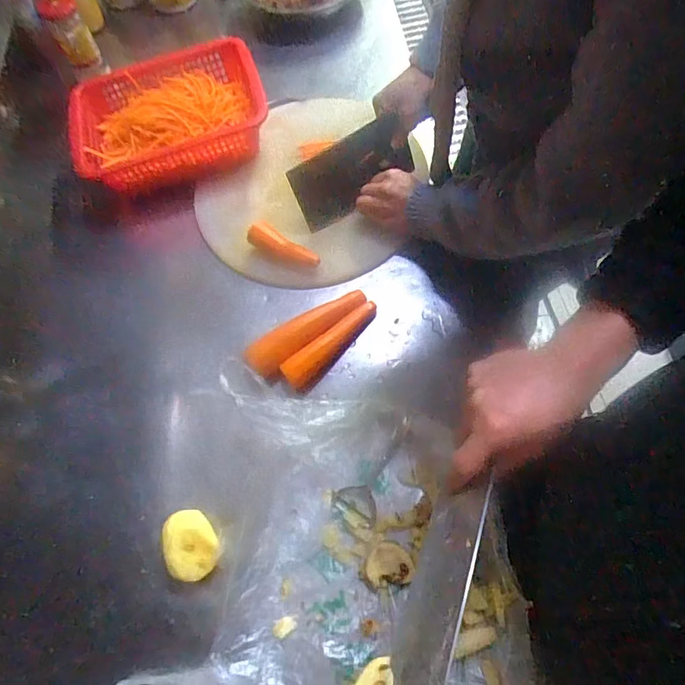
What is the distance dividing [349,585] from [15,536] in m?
0.374

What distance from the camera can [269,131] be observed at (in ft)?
2.518

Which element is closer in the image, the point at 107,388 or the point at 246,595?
the point at 246,595

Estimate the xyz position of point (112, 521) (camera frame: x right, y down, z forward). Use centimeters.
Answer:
(-27.1, 21.2, 56.4)

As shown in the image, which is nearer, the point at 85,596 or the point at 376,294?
the point at 85,596

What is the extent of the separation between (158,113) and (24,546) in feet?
1.972

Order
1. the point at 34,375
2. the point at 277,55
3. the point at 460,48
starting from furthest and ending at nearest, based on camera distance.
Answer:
the point at 277,55, the point at 34,375, the point at 460,48

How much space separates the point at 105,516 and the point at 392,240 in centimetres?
50.3

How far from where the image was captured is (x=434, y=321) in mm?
650

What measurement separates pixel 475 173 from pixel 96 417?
556mm

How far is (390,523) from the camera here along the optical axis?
538mm

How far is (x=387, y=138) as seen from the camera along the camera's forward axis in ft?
2.219

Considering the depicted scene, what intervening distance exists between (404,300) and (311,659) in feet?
1.428

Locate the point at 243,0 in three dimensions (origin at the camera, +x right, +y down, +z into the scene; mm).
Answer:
(-186, -644, 899)

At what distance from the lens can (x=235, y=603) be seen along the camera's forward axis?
1.663 ft

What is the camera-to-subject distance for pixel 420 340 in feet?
2.106

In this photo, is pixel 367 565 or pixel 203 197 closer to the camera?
pixel 367 565

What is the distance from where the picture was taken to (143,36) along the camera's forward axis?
39.51 inches

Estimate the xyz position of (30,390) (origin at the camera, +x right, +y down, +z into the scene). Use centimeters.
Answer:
(-39.4, 6.1, 60.3)

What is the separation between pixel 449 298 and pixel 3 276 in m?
0.594

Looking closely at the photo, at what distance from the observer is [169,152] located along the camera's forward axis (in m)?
0.697

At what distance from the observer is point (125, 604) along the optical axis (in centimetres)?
53.5

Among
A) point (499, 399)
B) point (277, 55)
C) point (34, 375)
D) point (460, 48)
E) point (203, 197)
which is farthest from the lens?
point (277, 55)
